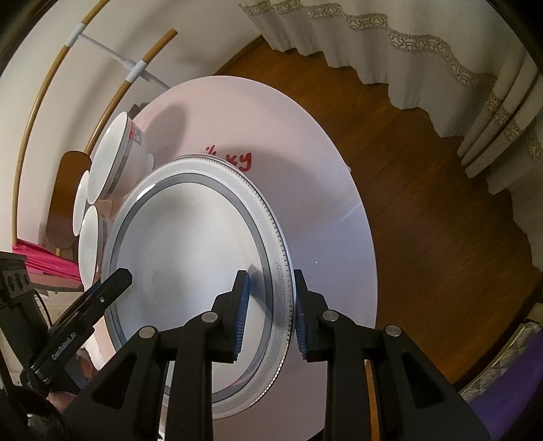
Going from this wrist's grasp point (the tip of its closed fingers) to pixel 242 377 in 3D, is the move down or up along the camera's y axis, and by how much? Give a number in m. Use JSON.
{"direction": "down", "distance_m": 0.057}

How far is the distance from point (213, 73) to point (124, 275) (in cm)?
158.8

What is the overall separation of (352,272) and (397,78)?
2.685ft

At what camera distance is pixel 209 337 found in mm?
67

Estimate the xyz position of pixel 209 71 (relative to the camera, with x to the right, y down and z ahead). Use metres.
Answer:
(-0.416, -1.110, 1.172)

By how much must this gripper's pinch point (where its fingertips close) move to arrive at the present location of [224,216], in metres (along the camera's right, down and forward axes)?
(-0.029, -0.041, 0.005)

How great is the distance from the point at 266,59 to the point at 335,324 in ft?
4.825

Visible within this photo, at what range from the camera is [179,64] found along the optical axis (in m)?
1.005

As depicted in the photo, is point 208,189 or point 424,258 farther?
point 424,258

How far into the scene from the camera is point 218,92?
19.2 centimetres

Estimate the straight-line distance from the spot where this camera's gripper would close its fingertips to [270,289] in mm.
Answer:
26

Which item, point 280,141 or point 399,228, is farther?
point 399,228

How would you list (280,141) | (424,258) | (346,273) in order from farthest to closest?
(424,258), (280,141), (346,273)

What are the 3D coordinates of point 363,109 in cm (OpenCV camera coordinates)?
(42.7, -50.3, 74.2)

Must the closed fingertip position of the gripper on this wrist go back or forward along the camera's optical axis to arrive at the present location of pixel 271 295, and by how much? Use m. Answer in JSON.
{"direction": "back", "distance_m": 0.027}

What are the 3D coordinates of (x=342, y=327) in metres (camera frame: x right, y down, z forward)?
(0.029, 0.040, 0.067)

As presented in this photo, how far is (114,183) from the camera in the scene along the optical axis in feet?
0.565

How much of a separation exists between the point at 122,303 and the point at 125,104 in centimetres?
140.0

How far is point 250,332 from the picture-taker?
110mm

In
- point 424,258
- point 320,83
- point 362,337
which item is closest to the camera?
point 362,337

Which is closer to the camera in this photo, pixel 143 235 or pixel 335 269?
pixel 335 269

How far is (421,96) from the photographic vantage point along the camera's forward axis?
523mm

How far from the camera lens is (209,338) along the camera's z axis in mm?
67

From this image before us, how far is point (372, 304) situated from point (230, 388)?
0.344 feet

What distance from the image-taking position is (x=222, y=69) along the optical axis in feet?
3.904

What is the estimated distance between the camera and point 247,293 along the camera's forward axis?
4.19 inches

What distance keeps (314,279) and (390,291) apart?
0.703 m
